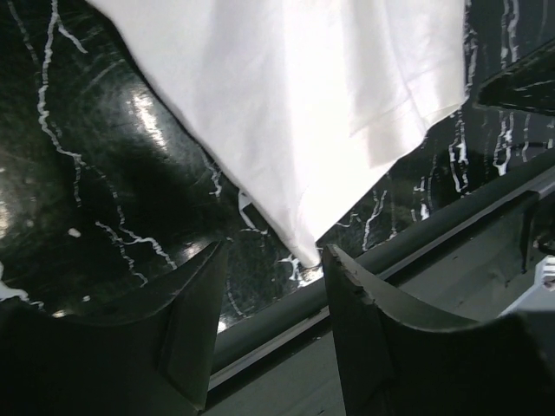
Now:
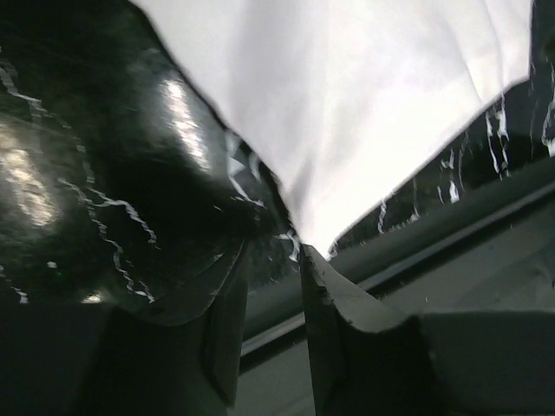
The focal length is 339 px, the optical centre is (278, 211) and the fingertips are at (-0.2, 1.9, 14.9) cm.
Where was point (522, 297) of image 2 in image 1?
[481, 298]
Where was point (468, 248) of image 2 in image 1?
[436, 258]
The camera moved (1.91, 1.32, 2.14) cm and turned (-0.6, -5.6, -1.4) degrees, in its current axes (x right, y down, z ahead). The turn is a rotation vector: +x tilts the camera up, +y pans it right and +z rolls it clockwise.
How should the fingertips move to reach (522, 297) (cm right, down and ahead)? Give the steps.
Same point in image 1: (481, 298)
Lens distortion: small
With the camera's turn undone = (481, 298) rotated by (0.6, 5.6, 1.4) degrees = (526, 306)
Parallax in y = 306 - 297 = 9 px, too small to triangulate
Depth: about 28.9 cm
Right of the camera: about 21.1 cm
Down from the camera: about 7.5 cm
From the fingertips = (right, down, depth) - fingertips = (21.1, 7.5, 28.9) - (-0.2, 1.9, 14.9) = (21.3, 5.6, 14.0) cm
Would closing now pinch that exact spot? no
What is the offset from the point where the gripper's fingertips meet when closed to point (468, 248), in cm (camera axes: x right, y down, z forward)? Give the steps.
Same point in image 1: (436, 258)
Lens distortion: small, but the point shifts too little to triangulate reliably
Depth: about 24.3 cm
Right of the camera: about 13.8 cm
Down from the camera: about 2.7 cm
From the fingertips = (right, down, depth) - fingertips = (13.8, 2.7, 24.3) - (-0.2, 1.9, 14.9) = (14.0, 0.8, 9.4) cm
Would closing now pinch that exact spot? no
